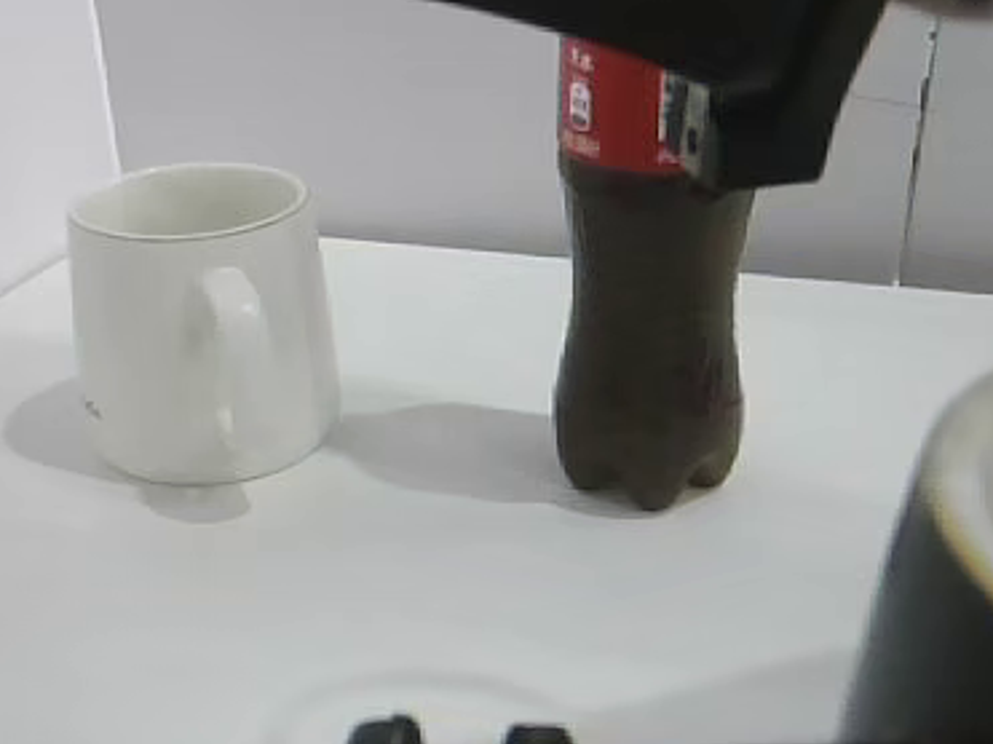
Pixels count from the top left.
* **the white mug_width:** 3.3 in
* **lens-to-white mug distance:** 16.2 in
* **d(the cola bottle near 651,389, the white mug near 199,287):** 5.7 in
